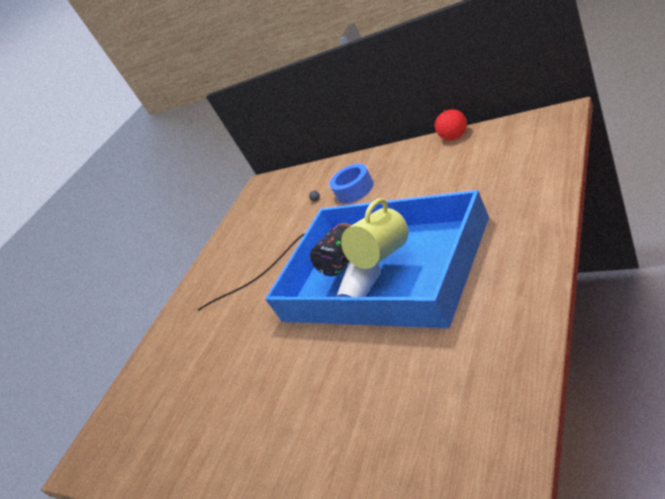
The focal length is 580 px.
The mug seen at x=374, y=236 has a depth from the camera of 112.9 centimetres.
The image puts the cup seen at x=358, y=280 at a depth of 118.7 centimetres.
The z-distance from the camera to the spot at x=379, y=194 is 150.8 centimetres.
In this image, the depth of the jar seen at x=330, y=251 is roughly 120.4 centimetres.
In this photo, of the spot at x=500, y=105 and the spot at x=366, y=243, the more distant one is the spot at x=500, y=105.
